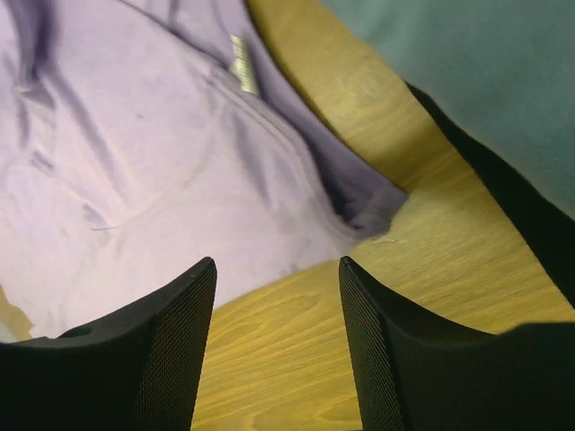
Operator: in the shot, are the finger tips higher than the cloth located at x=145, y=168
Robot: no
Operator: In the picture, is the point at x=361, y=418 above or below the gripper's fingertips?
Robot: below
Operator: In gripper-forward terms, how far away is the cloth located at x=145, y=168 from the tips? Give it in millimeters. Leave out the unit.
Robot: 114
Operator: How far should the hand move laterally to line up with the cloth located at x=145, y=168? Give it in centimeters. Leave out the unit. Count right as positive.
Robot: -10.0
